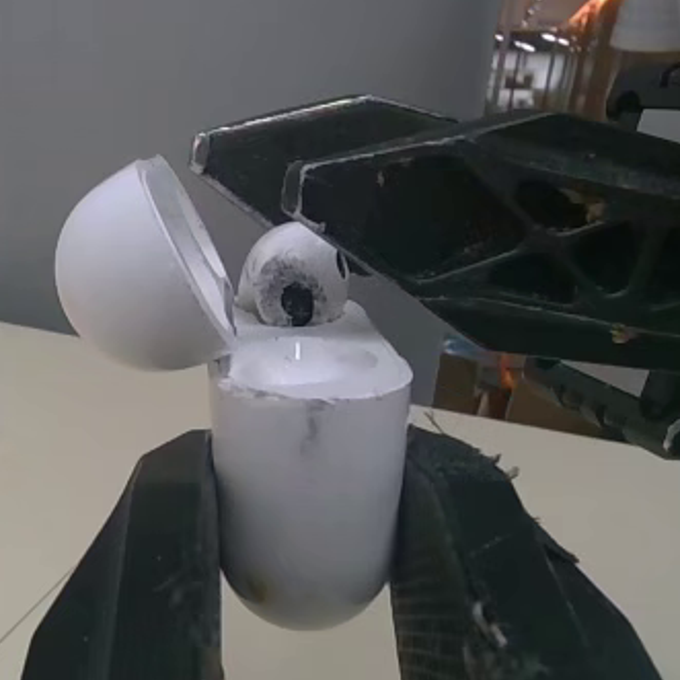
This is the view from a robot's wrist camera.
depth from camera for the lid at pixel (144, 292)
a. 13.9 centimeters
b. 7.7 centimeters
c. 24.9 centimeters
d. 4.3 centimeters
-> b
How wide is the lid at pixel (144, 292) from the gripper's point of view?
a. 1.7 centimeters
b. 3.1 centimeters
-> a
